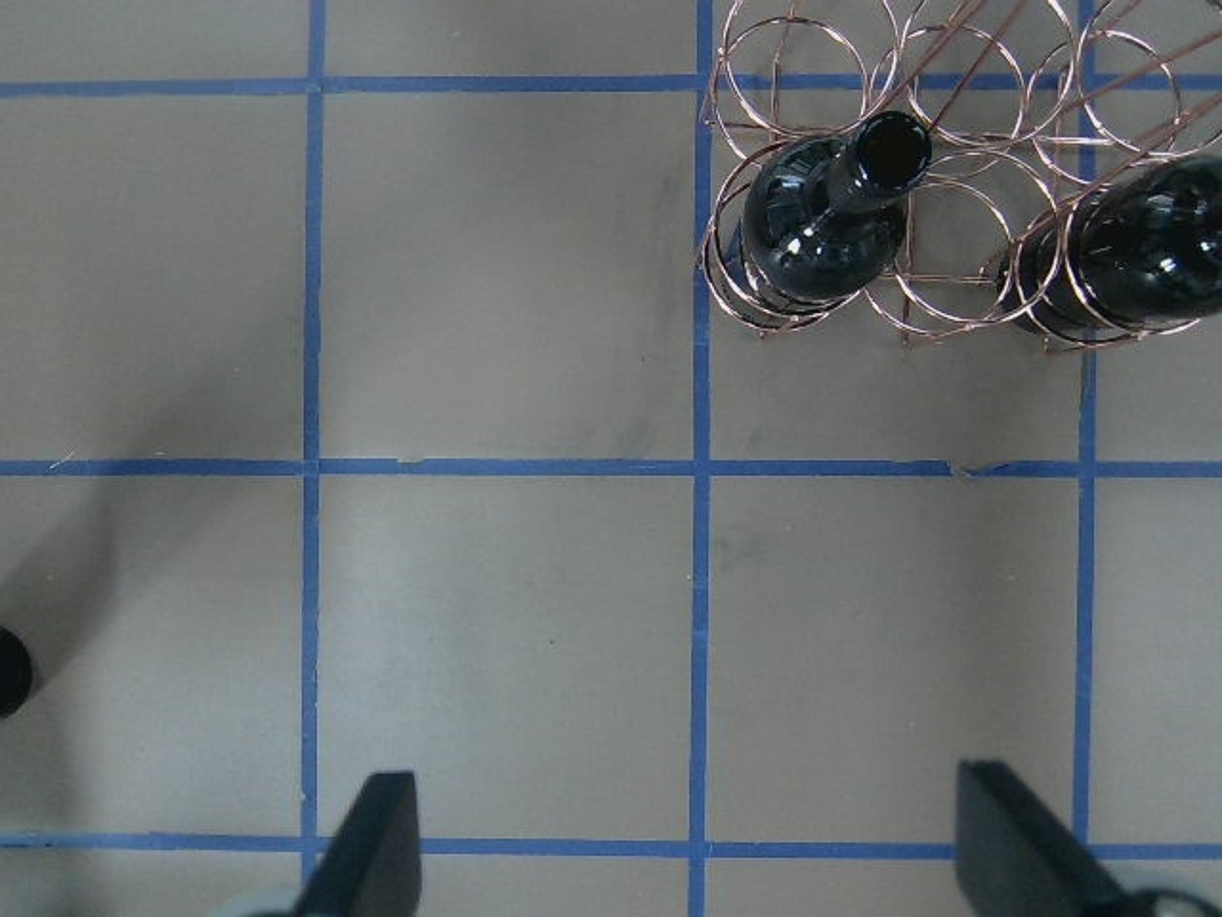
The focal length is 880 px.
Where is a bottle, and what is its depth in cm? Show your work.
Position in the image: (821, 228)
Edge pixels: (760, 174), (904, 226)
Span in pixels = √((904 - 760)² + (226 - 174)²) = 153 px
Physical span ≈ 6.5 cm
Distance = focal length · physical span / span in pixels = 880 · 6.5 / 153 = 37.4 cm
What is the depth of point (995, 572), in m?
0.546
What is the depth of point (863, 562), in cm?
54.8
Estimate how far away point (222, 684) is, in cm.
55.5
